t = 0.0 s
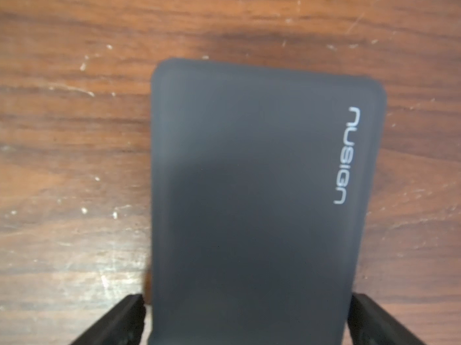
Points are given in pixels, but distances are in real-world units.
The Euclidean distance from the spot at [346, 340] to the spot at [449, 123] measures 4 inches.
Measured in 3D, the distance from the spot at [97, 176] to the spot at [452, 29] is 6 inches.
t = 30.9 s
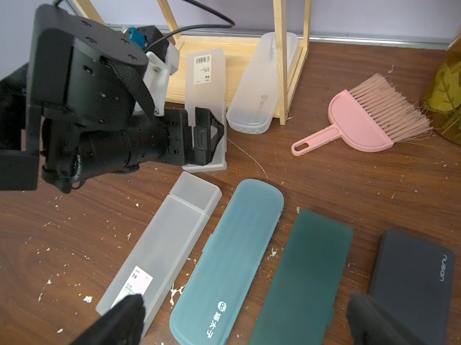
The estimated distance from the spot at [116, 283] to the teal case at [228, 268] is 6 inches.
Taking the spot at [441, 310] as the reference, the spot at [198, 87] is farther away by 8 inches.
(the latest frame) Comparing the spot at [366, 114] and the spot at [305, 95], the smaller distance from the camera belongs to the spot at [366, 114].
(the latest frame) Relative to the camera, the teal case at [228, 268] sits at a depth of 11 inches.
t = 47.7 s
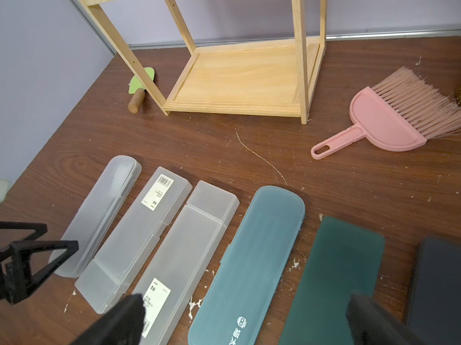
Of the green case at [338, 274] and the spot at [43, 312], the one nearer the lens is the green case at [338, 274].
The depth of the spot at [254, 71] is 17 inches.
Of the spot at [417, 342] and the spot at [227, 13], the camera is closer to the spot at [417, 342].
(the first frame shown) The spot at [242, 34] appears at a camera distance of 3 inches.
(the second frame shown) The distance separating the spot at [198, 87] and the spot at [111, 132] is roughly 9 inches.
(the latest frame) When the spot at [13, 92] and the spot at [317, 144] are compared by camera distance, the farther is the spot at [13, 92].
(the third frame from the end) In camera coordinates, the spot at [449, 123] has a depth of 4 inches.
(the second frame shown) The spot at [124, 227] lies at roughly 15 inches from the camera.
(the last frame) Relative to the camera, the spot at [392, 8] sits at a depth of 16 inches.
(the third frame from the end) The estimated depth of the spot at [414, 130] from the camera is 4 inches.
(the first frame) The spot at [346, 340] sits 4 inches from the camera.
